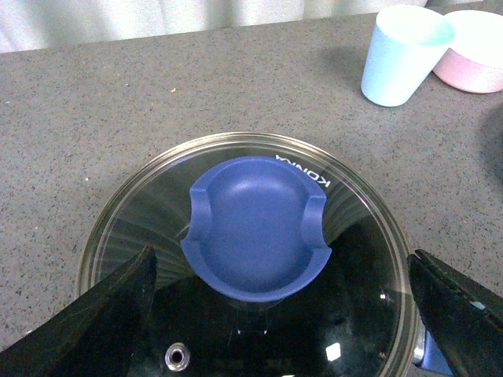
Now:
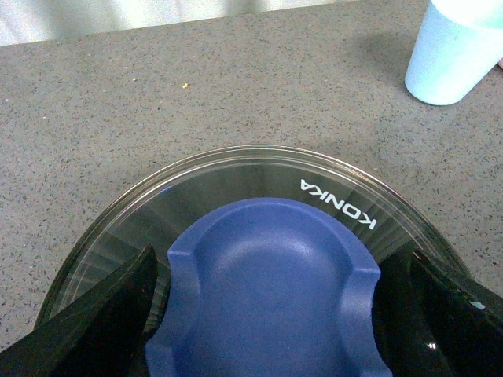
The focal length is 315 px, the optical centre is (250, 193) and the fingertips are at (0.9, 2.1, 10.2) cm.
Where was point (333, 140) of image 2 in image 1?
[302, 136]
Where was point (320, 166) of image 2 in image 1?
[290, 147]
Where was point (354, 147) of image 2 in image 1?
[320, 141]
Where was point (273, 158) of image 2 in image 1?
[252, 142]
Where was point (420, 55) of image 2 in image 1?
[371, 66]
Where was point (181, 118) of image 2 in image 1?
[172, 118]
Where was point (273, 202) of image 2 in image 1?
[255, 160]
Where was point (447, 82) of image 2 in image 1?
[393, 88]
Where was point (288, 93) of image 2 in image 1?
[263, 96]
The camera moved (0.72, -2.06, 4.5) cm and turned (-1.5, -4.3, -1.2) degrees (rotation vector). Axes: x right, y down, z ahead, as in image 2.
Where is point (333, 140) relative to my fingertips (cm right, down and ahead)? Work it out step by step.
Same point in image 1: (302, 136)
Lens distortion: small, but there's too little parallax to triangulate reliably
Depth ≈ 27.3 cm
Right of the camera = (x − centre x) × depth / focal length = (333 − 250) × 27.3 / 315 = 7.2 cm
Down from the camera = (y − centre y) × depth / focal length = (140 − 193) × 27.3 / 315 = -4.6 cm
From the fingertips = (right, down, depth) − fingertips = (7.2, -4.6, 27.3) − (0.9, 2.1, 10.2) = (6.3, -6.7, 17.1) cm
Would closing now pinch that exact spot? no
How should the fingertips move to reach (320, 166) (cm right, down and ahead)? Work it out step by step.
Same point in image 1: (290, 147)
Lens distortion: small
With the camera's turn undone = (290, 147) rotated by (1.5, 4.3, 1.2) degrees = (316, 139)
Disparity in y = 139 − 166 = -27 px
Pixels from centre = 139 − 193 = -54 px
Depth = (focal length × move down − pixels from centre × move ahead) / disparity = (315 × (-2.06) − (-54) × 4.5) / (-27) = (-648.9 − (-243)) / (-27) = -405.9 / (-27) = 15.0 cm
Right of the camera = (x − centre x) × depth / focal length = (320 − 250) × 15.0 / 315 = 3.3 cm
Down from the camera = (y − centre y) × depth / focal length = (166 − 193) × 15.0 / 315 = -1.3 cm
From the fingertips = (right, down, depth) − fingertips = (3.3, -1.3, 15.0) − (0.9, 2.1, 10.2) = (2.4, -3.4, 4.8) cm
Would closing now pinch that exact spot? no
